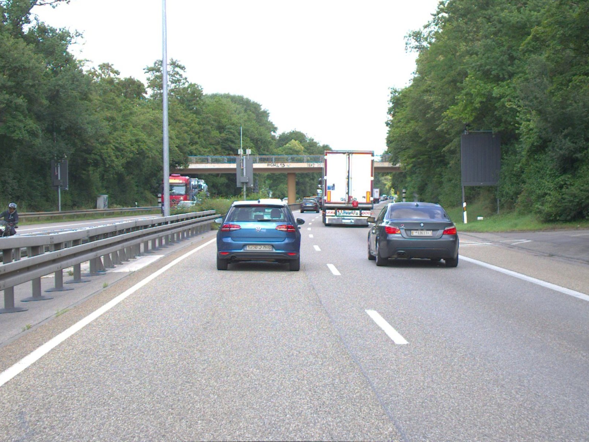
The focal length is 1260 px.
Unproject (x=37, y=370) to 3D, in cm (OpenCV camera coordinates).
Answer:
(-225, 130, 1103)

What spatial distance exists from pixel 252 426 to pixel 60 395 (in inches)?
73.2

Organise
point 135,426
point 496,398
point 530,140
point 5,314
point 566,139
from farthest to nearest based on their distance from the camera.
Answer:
1. point 530,140
2. point 566,139
3. point 5,314
4. point 496,398
5. point 135,426

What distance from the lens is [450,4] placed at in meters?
70.7

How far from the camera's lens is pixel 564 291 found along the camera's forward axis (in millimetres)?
21258

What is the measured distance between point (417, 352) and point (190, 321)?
375cm

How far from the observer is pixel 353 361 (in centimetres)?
1188

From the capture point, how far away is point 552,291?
21.2m

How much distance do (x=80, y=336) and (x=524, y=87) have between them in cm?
4895

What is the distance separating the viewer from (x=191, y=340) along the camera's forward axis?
13.4 metres

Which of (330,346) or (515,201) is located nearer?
(330,346)

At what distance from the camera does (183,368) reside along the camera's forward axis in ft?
36.6

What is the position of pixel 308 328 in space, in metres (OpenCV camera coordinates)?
(0.16, 1.25, 14.84)

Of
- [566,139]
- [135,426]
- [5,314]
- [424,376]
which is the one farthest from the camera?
[566,139]

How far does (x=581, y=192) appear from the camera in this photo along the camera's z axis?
50.7 meters

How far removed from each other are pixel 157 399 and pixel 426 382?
7.95 feet

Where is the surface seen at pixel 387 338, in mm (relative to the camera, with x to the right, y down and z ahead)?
(1016, 1282, 13860)

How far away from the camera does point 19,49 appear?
79323mm

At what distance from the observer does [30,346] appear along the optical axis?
12696 mm

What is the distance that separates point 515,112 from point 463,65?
11.4 meters

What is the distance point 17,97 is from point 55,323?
218 feet

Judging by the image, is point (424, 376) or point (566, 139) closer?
point (424, 376)
